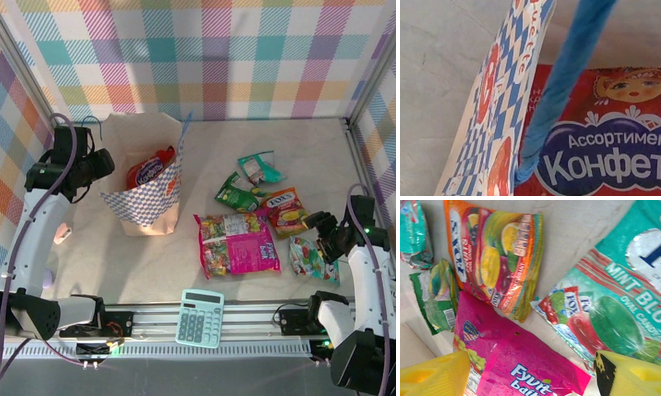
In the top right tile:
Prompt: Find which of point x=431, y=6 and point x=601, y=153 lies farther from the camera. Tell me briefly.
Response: The farther one is point x=431, y=6.

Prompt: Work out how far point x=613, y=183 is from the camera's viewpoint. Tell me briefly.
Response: Approximately 281 mm.

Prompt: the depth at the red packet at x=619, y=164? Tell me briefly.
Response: Estimated at 279 mm.

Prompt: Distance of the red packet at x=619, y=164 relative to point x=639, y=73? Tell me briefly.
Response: Around 84 mm, point to point.

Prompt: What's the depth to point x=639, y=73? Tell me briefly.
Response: Around 318 mm.

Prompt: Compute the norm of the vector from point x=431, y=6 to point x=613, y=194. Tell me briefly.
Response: My estimate is 267 mm.

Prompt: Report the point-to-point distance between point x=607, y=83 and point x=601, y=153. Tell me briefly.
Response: Roughly 63 mm in a straight line.

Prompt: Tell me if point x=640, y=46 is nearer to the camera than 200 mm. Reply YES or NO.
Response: NO

